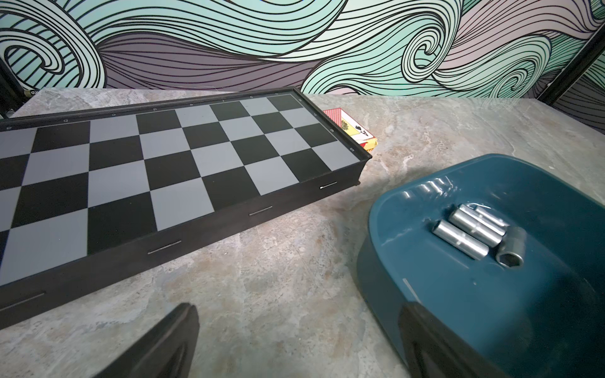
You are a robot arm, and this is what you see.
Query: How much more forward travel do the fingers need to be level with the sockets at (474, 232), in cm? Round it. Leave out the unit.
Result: 13
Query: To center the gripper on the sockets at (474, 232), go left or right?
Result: right
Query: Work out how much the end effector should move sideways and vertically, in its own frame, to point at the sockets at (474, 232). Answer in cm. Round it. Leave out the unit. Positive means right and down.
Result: 20, 6
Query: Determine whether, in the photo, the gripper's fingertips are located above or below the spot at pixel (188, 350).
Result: above
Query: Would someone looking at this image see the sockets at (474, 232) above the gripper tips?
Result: yes
